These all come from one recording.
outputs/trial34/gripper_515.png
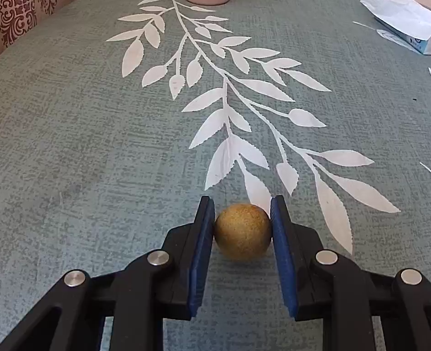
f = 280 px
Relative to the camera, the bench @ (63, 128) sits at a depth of 16.8 centimetres.
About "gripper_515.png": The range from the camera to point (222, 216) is 12.0 centimetres.
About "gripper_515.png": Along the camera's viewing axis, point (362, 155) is 18.1 centimetres out.
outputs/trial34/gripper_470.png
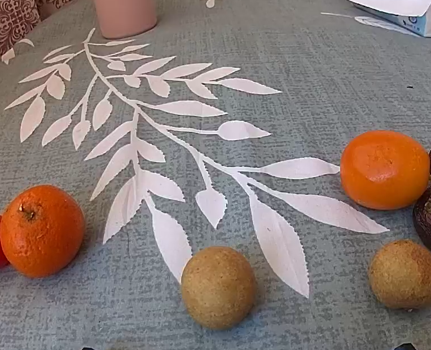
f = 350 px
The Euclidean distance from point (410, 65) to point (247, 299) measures 26.4 centimetres.
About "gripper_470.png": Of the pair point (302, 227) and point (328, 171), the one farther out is point (328, 171).
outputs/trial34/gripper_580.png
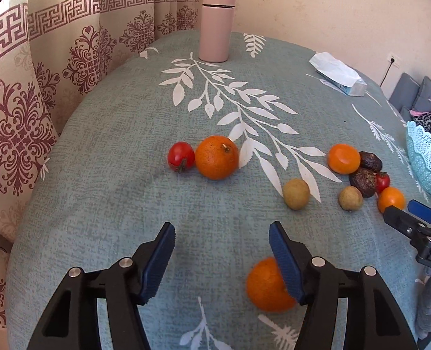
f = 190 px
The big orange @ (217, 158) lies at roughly 15.3 centimetres from the camera.
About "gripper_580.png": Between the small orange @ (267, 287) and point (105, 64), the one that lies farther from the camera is point (105, 64).
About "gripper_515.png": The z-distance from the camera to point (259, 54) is 24.4 centimetres.
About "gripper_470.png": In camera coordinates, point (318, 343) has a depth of 10.3 centimetres.
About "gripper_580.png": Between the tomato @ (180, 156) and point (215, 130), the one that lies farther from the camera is point (215, 130).
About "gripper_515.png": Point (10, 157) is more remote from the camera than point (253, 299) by 2.1 centimetres.
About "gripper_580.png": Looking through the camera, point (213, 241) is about 13.5 centimetres away.
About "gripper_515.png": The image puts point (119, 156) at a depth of 16.6 centimetres.
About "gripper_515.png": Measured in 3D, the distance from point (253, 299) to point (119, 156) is 11.2 centimetres.
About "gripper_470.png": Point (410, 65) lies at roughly 26.3 centimetres from the camera.
